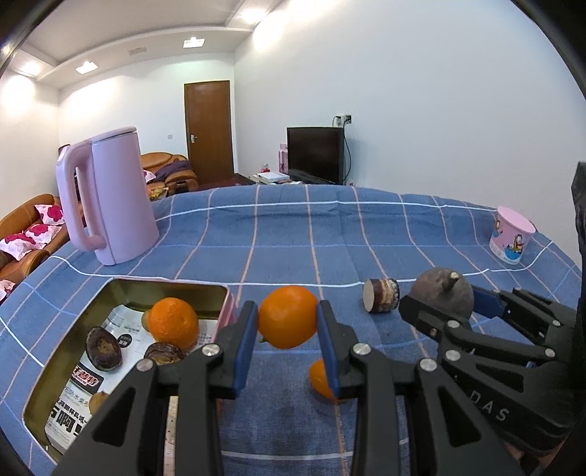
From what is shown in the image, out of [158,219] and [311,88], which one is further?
[311,88]

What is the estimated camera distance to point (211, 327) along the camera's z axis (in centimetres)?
19.4

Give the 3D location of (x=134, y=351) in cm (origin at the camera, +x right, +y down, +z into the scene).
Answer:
(-14.4, 9.6, 16.1)

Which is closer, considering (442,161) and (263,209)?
(263,209)

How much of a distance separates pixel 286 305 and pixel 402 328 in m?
0.142

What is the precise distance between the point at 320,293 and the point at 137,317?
206mm

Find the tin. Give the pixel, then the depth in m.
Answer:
[172, 287], 0.189 m

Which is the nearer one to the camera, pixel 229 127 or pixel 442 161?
pixel 442 161

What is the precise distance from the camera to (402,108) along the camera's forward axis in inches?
39.98

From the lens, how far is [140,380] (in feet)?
0.176

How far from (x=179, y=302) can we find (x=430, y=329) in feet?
0.604

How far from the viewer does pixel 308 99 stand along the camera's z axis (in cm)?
174.9

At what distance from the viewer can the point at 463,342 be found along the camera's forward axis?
0.233 ft

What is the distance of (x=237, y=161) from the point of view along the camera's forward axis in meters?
4.062

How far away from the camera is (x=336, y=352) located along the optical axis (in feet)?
0.252

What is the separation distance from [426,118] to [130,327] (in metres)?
1.444

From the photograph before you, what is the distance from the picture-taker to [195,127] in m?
3.387

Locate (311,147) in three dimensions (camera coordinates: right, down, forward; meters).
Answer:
(0.204, -0.858, 1.714)
